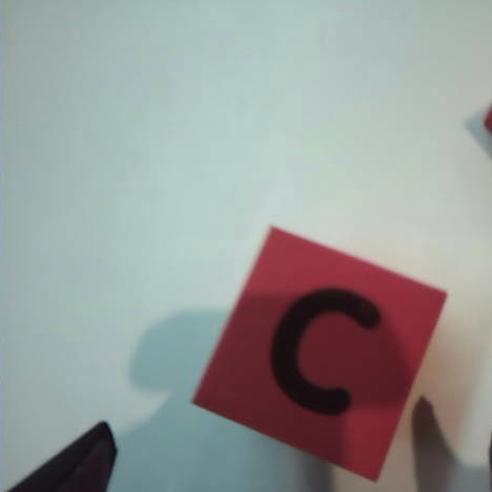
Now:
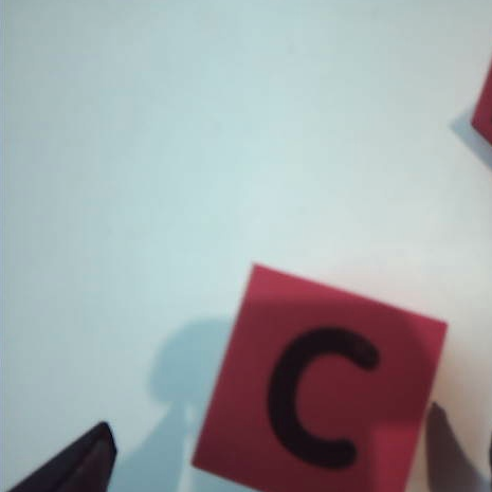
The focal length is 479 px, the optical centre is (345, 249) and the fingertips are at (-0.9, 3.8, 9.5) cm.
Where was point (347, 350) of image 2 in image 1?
[350, 310]
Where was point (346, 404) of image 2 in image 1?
[345, 358]
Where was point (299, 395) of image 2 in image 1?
[302, 347]
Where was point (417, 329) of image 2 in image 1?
[418, 296]
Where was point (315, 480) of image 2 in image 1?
[310, 424]
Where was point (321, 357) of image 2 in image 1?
[326, 314]
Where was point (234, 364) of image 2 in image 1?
[243, 316]
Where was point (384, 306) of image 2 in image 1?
[390, 273]
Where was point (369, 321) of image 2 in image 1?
[374, 285]
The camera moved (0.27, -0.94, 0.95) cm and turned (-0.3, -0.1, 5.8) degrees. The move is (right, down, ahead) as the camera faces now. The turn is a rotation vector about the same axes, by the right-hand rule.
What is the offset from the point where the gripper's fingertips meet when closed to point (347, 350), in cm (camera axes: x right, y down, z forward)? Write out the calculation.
Match in image 1: (350, 310)
Lens distortion: small
Corrected for the turn = (350, 310) rotated by (0.3, 0.1, -5.8) degrees = (357, 307)
Shift in y = 307 - 350 = -43 px
Pixels from centre = 307 - 249 = 58 px
Depth = (focal length · move down - pixels from centre · move ahead) / shift = (479 · (-0.94) - 58 · 0.95) / (-43) = (-450.26 - 55.1) / (-43) = -505.36 / (-43) = 11.8 cm
Right of the camera = (x - centre x) · depth / focal length = (347 - 345) · 11.8 / 479 = 0.0 cm
Down from the camera = (y - centre y) · depth / focal length = (350 - 249) · 11.8 / 479 = 2.5 cm
From the fingertips = (right, down, depth) - fingertips = (0.0, 2.5, 11.8) - (-0.9, 3.8, 9.5) = (0.9, -1.3, 2.3) cm
Between the fingers? no
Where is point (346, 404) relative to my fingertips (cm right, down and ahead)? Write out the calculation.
Match in image 1: (345, 358)
Lens distortion: small
Corrected for the turn = (345, 358) rotated by (0.3, 0.1, -5.8) degrees = (357, 355)
Shift in y = 355 - 404 = -49 px
Pixels from centre = 355 - 249 = 106 px
Depth = (focal length · move down - pixels from centre · move ahead) / shift = (479 · (-0.94) - 106 · 0.95) / (-49) = (-450.26 - 100.7) / (-49) = -550.96 / (-49) = 11.2 cm
Right of the camera = (x - centre x) · depth / focal length = (346 - 345) · 11.2 / 479 = 0.0 cm
Down from the camera = (y - centre y) · depth / focal length = (404 - 249) · 11.2 / 479 = 3.6 cm
From the fingertips = (right, down, depth) - fingertips = (0.0, 3.6, 11.2) - (-0.9, 3.8, 9.5) = (0.9, -0.2, 1.7) cm
Between the fingers? no
